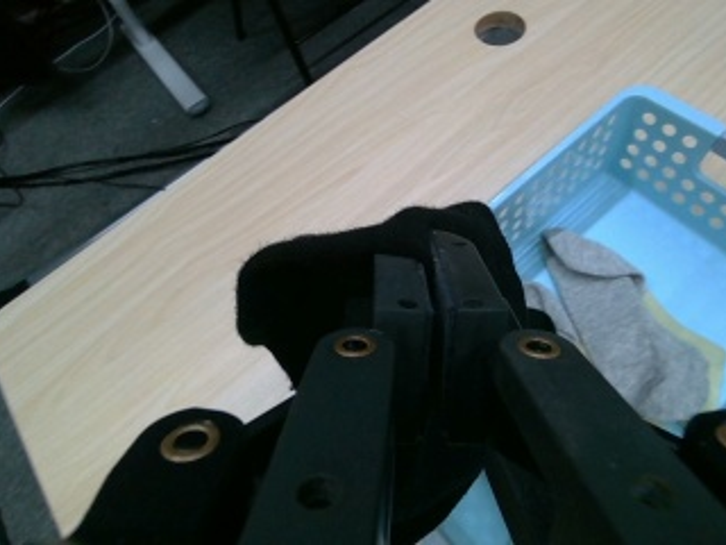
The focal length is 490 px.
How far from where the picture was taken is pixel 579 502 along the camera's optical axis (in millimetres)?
51

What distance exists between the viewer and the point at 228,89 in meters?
1.44

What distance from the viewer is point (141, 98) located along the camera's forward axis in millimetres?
1494

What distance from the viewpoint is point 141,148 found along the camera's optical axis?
4.625 ft

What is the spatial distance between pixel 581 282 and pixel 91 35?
1.87 m

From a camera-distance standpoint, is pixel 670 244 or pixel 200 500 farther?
pixel 670 244

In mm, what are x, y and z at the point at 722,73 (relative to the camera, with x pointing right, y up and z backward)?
(310, 171, -406)

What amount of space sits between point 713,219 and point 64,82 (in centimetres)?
182.1

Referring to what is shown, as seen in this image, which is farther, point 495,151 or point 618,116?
point 495,151

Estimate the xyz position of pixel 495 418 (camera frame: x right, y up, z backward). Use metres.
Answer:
(0.023, -0.025, -0.083)

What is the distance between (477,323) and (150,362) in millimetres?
371

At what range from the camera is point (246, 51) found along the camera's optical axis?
4.921 feet

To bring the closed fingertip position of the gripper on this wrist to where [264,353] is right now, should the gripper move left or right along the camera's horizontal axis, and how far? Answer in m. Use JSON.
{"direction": "left", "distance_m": 0.090}

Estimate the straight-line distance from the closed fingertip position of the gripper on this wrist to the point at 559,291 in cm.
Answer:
26.7

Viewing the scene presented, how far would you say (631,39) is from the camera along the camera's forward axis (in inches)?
17.32

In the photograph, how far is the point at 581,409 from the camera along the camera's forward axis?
0.06 metres

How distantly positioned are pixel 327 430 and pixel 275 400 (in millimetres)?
318

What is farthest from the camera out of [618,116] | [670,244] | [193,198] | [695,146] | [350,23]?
[350,23]

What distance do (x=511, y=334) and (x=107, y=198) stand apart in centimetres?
147.5

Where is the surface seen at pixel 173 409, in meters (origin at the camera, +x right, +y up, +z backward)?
(-0.142, -0.103, -0.376)

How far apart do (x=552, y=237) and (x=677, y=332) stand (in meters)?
0.10

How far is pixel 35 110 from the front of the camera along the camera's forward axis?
156.4 cm

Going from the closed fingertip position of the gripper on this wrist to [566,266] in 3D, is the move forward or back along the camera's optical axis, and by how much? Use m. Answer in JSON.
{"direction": "forward", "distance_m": 0.240}

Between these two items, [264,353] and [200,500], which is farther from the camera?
[264,353]

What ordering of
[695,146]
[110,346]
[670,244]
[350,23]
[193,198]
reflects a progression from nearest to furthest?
[695,146], [670,244], [110,346], [193,198], [350,23]

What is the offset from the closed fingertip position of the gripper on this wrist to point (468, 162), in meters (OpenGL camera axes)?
(0.075, 0.096, -0.307)

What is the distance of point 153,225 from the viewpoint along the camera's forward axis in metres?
0.45
